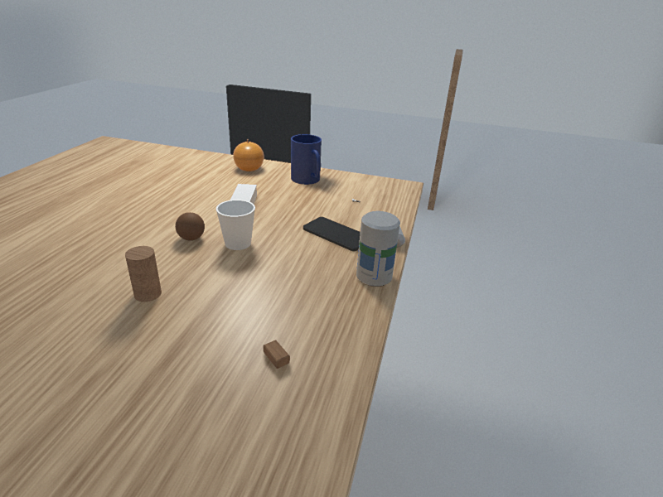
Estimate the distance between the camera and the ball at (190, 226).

870 millimetres

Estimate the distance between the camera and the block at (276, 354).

623 millimetres

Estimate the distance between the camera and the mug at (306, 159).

1142 millimetres

